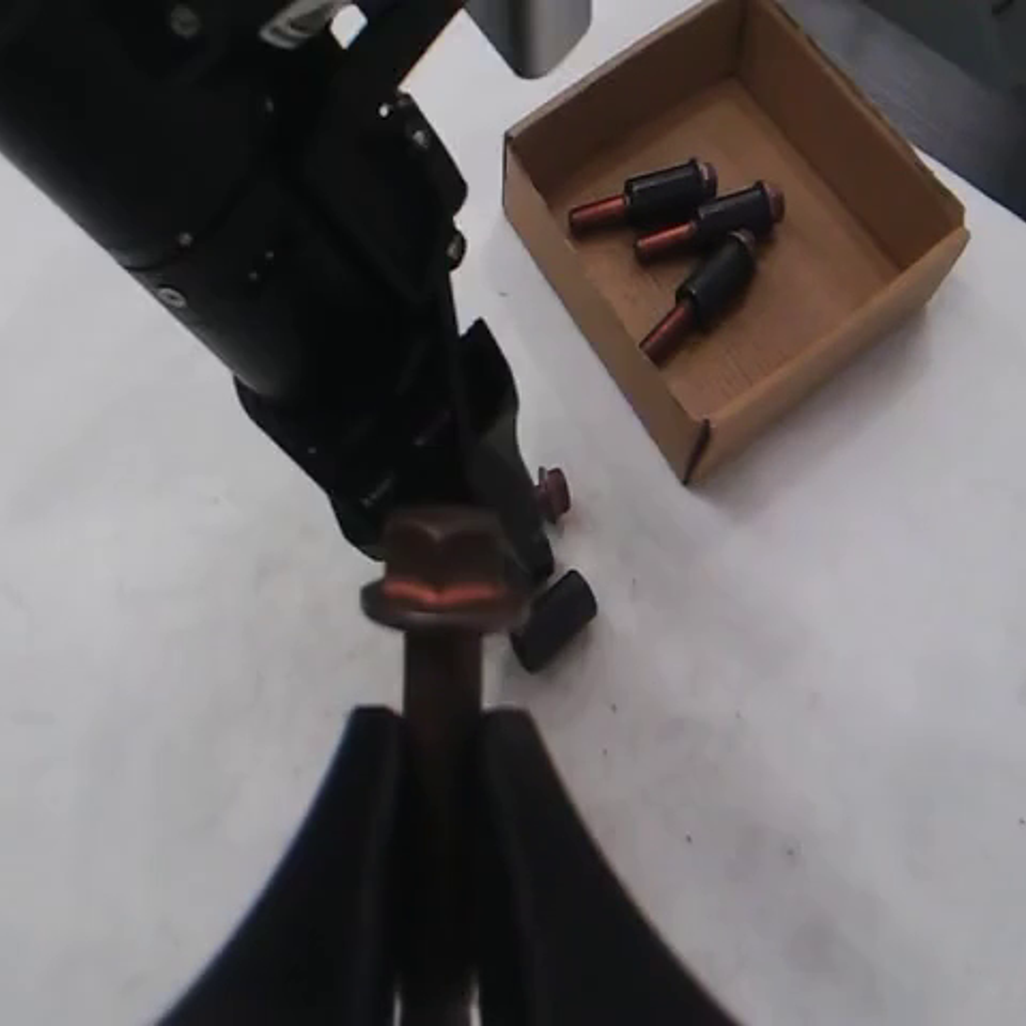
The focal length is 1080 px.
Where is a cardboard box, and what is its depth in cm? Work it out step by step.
Pixel: (727, 86)
Opposite edges: (618, 58), (839, 368)
Apparent size = √((839 − 618)² + (368 − 58)²) = 381 px
Real size ≈ 14.7 cm
Distance from the camera = focal length × real size ÷ apparent size = 1080 × 14.7 ÷ 381 = 41.7 cm
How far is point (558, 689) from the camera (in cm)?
35.9
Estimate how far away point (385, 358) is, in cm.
22.5
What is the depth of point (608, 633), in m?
0.363
